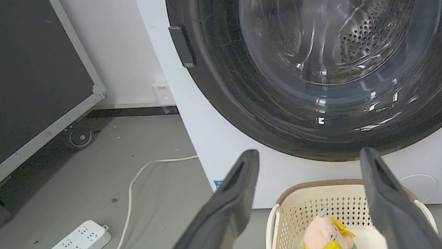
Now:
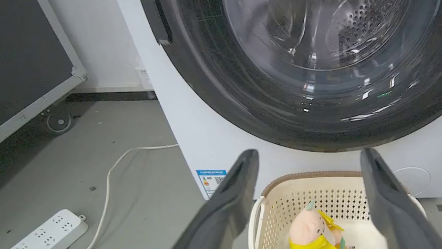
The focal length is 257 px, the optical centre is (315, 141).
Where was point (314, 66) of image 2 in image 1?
[324, 81]
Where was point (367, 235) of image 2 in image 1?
[376, 240]
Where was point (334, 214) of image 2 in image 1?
[345, 221]
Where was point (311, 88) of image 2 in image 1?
[323, 102]
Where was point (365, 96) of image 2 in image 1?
[371, 108]
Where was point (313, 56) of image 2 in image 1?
[323, 72]
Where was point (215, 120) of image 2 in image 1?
[232, 133]
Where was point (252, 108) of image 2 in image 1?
[267, 122]
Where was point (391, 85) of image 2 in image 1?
[394, 98]
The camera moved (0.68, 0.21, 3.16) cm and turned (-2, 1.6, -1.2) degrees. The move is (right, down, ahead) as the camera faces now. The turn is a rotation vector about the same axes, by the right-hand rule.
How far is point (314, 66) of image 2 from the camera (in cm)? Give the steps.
Match in image 1: (324, 81)
Lens distortion: small
With the camera's turn undone = (324, 81) rotated by (2, -1.6, 1.2) degrees = (318, 72)
Parallax in y = 72 - 66 = 6 px, too small to triangulate
Estimated depth: about 46.2 cm
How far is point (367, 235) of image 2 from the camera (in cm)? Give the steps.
Match in image 1: (376, 240)
Lens distortion: small
With the camera's turn undone = (376, 240) rotated by (2, -1.6, 1.2) degrees = (366, 230)
Parallax in y = 230 - 235 = -5 px, too small to triangulate
Estimated depth: about 59.5 cm
